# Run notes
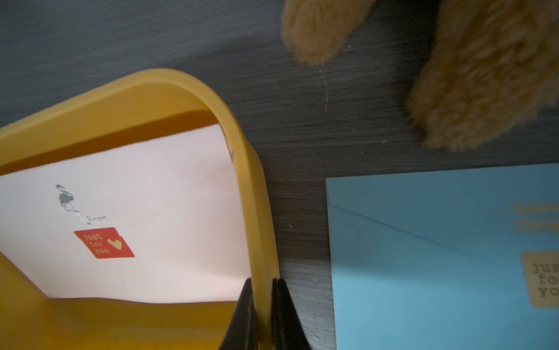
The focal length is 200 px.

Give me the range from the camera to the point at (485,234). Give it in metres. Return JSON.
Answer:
{"estimate_m": 0.107}
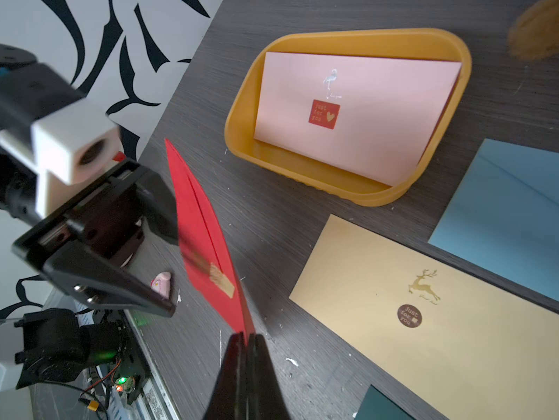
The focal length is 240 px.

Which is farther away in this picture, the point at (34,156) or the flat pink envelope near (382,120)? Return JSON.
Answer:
{"estimate": "flat pink envelope near (382,120)"}
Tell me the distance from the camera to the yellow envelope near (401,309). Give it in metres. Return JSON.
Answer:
{"estimate_m": 0.244}
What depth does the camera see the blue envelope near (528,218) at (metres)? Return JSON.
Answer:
{"estimate_m": 0.222}
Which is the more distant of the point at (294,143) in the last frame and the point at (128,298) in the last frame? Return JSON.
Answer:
{"estimate": "point at (294,143) in the last frame"}
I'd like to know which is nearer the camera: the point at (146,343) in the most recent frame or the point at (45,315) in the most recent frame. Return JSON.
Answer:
{"estimate": "point at (45,315) in the most recent frame"}
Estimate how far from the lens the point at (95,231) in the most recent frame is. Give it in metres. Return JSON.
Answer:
{"estimate_m": 0.156}
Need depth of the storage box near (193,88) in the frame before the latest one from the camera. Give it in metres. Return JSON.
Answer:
{"estimate_m": 0.081}
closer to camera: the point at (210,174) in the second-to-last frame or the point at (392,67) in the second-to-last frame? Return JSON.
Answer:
{"estimate": "point at (210,174) in the second-to-last frame"}
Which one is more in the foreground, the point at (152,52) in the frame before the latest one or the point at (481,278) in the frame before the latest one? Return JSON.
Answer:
{"estimate": "point at (481,278) in the frame before the latest one"}
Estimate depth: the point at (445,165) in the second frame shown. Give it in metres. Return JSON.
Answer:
{"estimate_m": 0.259}
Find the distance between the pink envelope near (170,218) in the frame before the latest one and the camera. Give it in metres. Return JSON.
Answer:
{"estimate_m": 0.115}
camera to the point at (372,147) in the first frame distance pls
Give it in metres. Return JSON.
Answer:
{"estimate_m": 0.127}
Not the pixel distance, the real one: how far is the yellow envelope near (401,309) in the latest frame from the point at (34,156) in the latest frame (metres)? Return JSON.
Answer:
{"estimate_m": 0.303}
